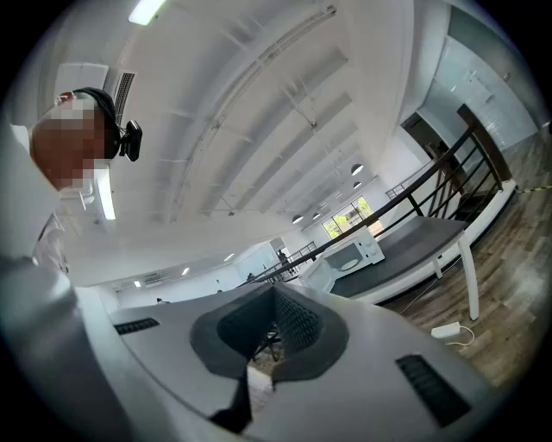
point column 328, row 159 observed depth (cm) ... 484.5
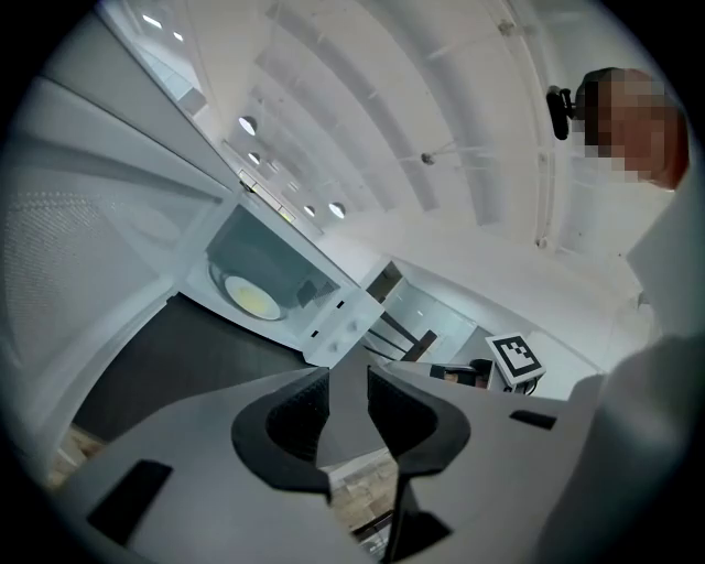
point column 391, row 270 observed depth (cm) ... 550.4
